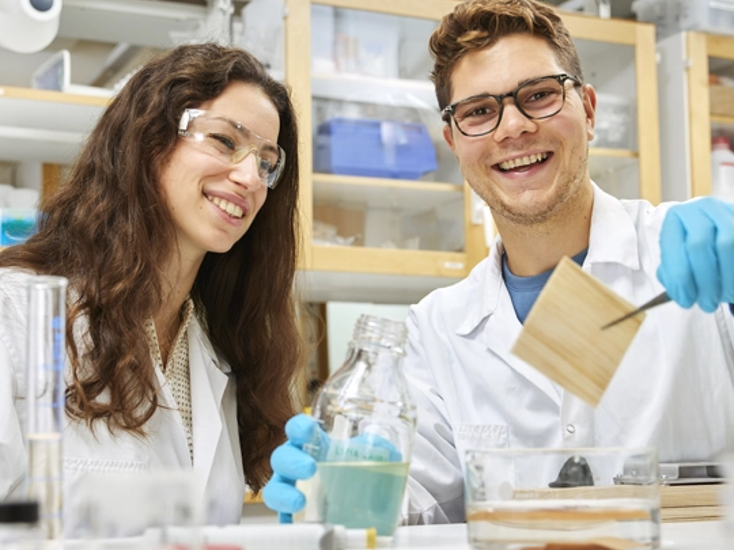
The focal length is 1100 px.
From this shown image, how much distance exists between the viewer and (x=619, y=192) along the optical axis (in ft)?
12.5

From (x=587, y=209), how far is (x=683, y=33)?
1.96 meters

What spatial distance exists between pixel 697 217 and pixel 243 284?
100 centimetres

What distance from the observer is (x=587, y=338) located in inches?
40.6

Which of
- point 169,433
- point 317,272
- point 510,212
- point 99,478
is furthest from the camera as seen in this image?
point 317,272

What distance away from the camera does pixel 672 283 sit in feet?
3.95

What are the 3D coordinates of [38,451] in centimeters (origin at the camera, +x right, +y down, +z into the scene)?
(-26, 14, 85)

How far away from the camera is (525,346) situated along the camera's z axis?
3.35 ft

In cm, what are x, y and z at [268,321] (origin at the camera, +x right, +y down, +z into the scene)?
(-18, 8, 199)

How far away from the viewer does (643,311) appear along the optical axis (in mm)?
1054

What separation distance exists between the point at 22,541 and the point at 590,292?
55 centimetres

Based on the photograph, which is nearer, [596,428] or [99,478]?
[99,478]

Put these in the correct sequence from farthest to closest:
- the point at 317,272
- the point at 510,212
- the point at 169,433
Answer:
1. the point at 317,272
2. the point at 510,212
3. the point at 169,433

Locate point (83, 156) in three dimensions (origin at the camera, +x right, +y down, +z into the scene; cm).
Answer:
(-50, -21, 194)

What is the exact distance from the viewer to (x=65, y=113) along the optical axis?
3090mm

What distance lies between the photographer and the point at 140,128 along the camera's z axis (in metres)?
1.85

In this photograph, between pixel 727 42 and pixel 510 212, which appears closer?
pixel 510 212

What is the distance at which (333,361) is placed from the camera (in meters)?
3.63

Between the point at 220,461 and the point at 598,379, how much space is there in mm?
867

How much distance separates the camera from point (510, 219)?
6.69ft

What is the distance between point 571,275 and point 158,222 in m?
0.98

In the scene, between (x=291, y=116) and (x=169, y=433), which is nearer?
(x=169, y=433)

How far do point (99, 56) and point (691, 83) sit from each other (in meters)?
2.21
